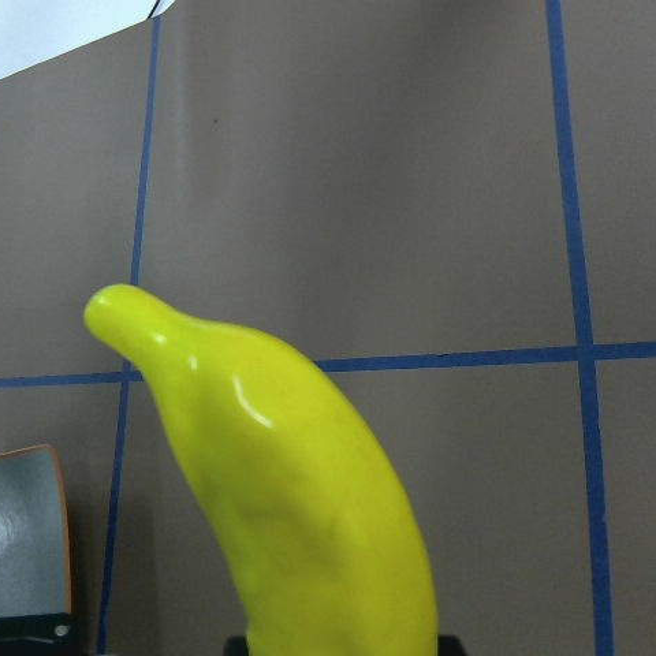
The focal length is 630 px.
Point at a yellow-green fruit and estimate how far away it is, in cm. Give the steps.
Location: (297, 488)
Endpoints: (201, 506), (366, 423)
Size in pixels = √((366 - 201)² + (506 - 423)²) = 185 px
Physical size ≈ 3.7 cm
Distance from the camera = focal length × physical size / size in pixels = 630 × 3.7 / 185 = 12.6 cm
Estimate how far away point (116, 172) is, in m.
0.67
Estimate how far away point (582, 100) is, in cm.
44.8
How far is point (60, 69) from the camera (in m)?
0.76
